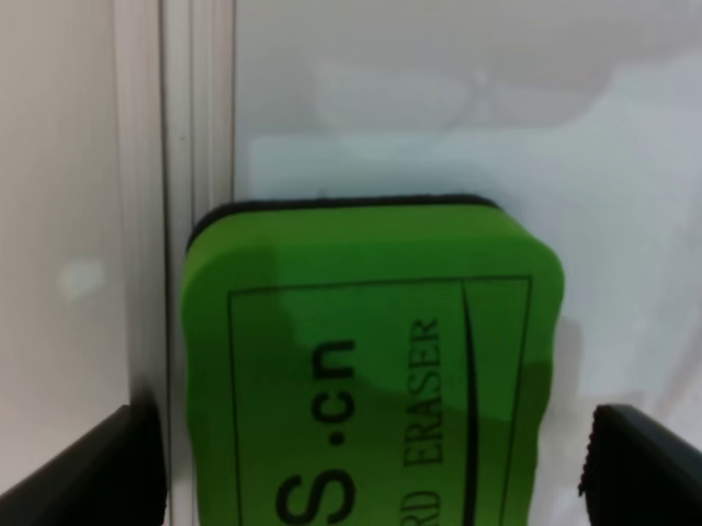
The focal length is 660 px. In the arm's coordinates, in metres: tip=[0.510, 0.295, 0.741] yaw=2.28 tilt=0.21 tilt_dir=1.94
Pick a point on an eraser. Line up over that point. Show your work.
Eraser: at (373, 363)
Going straight down, the gripper lands at: (375, 429)
Gap right in the picture: about -0.005 m
Gap up in the picture: about 0.028 m
Picture right, in the arm's axes = (cos(yaw), sin(yaw)) = (cos(2.28), sin(2.28)) = (-0.651, 0.759)
Picture up, in the arm's axes = (-sin(yaw), cos(yaw)) = (-0.759, -0.651)
Move = gap right * picture right + gap up * picture up = -0.005 * (-0.651, 0.759) + 0.028 * (-0.759, -0.651) = (-0.018, -0.022) m
Target = tip + move = (0.510, 0.295) + (-0.018, -0.022) = (0.492, 0.273) m
Distance to move = sqrt((-0.018)^2 + (-0.022)^2) = 0.028 m
Lined up already (within 0.02 m)? 0.028 >= 0.02, so no
